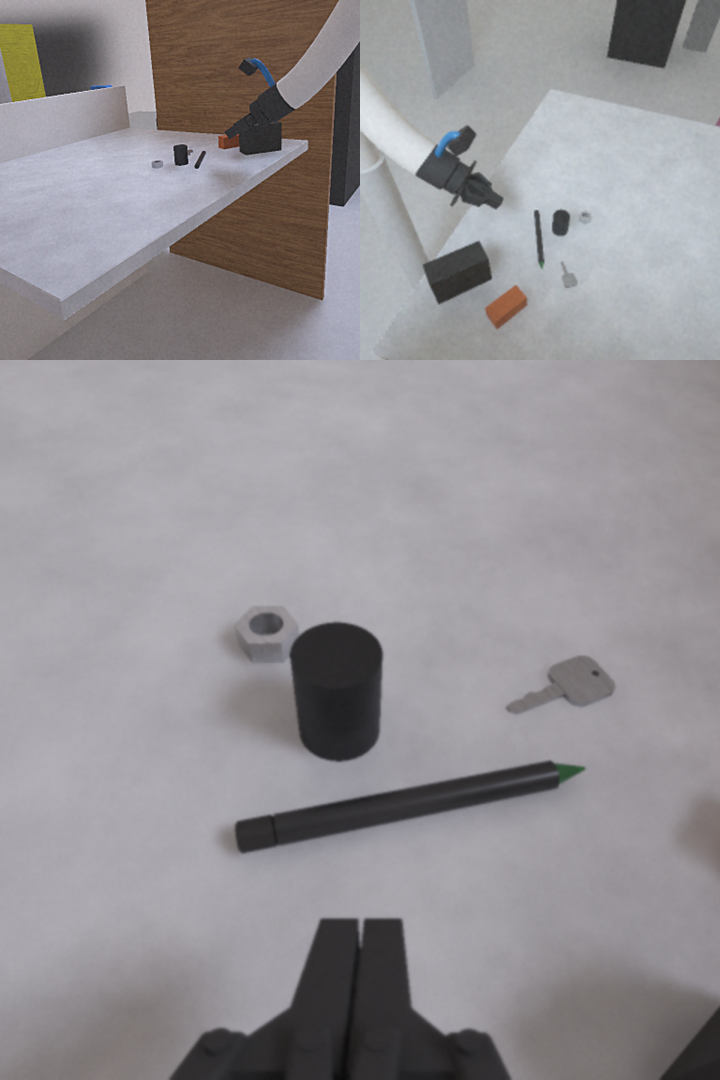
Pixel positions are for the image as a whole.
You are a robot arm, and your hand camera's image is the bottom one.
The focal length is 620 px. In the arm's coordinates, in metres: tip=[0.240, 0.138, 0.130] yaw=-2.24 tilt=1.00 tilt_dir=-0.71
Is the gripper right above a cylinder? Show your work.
Cylinder: pixel (337, 690)
Where the gripper would land, going straight down: (361, 1037)
Offset right in the image ≈ -0.014 m
Offset up in the image ≈ 0.106 m
Image right, in the arm's axes = (cos(yaw), sin(yaw)) = (cos(-2.24), sin(-2.24)) = (-0.620, -0.784)
Image up, in the arm's axes = (-sin(yaw), cos(yaw)) = (0.784, -0.620)
Move = offset right × image right + offset up × image up = -0.014 × (-0.620, -0.784) + 0.106 × (0.784, -0.620) = (0.092, -0.055) m
Goal = tip + move = (0.240, 0.138) + (0.092, -0.055) = (0.332, 0.083) m
Distance to move = √(0.092² + (-0.055)²) = 0.107 m
Lined up (within 0.02 m)? 0.107 ≥ 0.02, so no
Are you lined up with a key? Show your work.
Key: pixel (569, 685)
Where the gripper would land, going straight down: (361, 1037)
Offset right in the image ≈ 0.091 m
Offset up in the image ≈ 0.152 m
Image right, in the arm's axes = (cos(yaw), sin(yaw)) = (cos(-2.24), sin(-2.24)) = (-0.620, -0.784)
Image up, in the arm's axes = (-sin(yaw), cos(yaw)) = (0.784, -0.620)
Move = offset right × image right + offset up × image up = 0.091 × (-0.620, -0.784) + 0.152 × (0.784, -0.620) = (0.063, -0.166) m
Goal = tip + move = (0.240, 0.138) + (0.063, -0.166) = (0.303, -0.028) m
Distance to move = √(0.063² + (-0.166)²) = 0.178 m
Lined up (within 0.02 m)? 0.178 ≥ 0.02, so no
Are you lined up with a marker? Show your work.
Marker: pixel (400, 804)
Where the gripper would land, going straight down: (361, 1037)
Offset right in the image ≈ 0.011 m
Offset up in the image ≈ 0.078 m
Image right, in the arm's axes = (cos(yaw), sin(yaw)) = (cos(-2.24), sin(-2.24)) = (-0.620, -0.784)
Image up, in the arm's axes = (-sin(yaw), cos(yaw)) = (0.784, -0.620)
Move = offset right × image right + offset up × image up = 0.011 × (-0.620, -0.784) + 0.078 × (0.784, -0.620) = (0.054, -0.057) m
Goal = tip + move = (0.240, 0.138) + (0.054, -0.057) = (0.294, 0.081) m
Distance to move = √(0.054² + (-0.057)²) = 0.079 m
Lined up (within 0.02 m)? 0.079 ≥ 0.02, so no
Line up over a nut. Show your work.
Nut: pixel (264, 625)
Where the gripper would land, going straight down: (361, 1037)
Offset right in the image ≈ -0.057 m
Offset up in the image ≈ 0.182 m
Image right, in the arm's axes = (cos(yaw), sin(yaw)) = (cos(-2.24), sin(-2.24)) = (-0.620, -0.784)
Image up, in the arm's axes = (-sin(yaw), cos(yaw)) = (0.784, -0.620)
Move = offset right × image right + offset up × image up = -0.057 × (-0.620, -0.784) + 0.182 × (0.784, -0.620) = (0.178, -0.068) m
Goal = tip + move = (0.240, 0.138) + (0.178, -0.068) = (0.418, 0.070) m
Distance to move = √(0.178² + (-0.068)²) = 0.191 m
Lined up before the move (within 0.02 m)? 0.191 ≥ 0.02, so no
